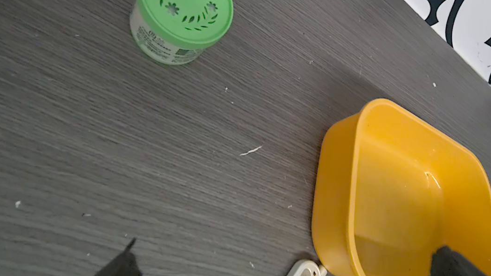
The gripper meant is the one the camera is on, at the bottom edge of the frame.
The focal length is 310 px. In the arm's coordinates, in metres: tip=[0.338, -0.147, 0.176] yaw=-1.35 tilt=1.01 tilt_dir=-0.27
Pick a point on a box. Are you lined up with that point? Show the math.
Box: at (331, 194)
Going straight down, the gripper lands at: (142, 248)
Gap right in the picture ≈ 0.145 m
Gap up in the picture ≈ 0.037 m
Picture right, in the arm's axes = (cos(yaw), sin(yaw)) = (cos(-1.35), sin(-1.35)) = (0.219, -0.976)
Picture up, in the arm's axes = (-sin(yaw), cos(yaw)) = (0.976, 0.219)
Move = gap right × picture right + gap up × picture up = 0.145 × (0.219, -0.976) + 0.037 × (0.976, 0.219) = (0.068, -0.133) m
Target = tip + move = (0.338, -0.147) + (0.068, -0.133) = (0.406, -0.280) m
Distance to move = √(0.068² + (-0.133)²) = 0.149 m
Lined up (within 0.02 m)? 0.149 ≥ 0.02, so no
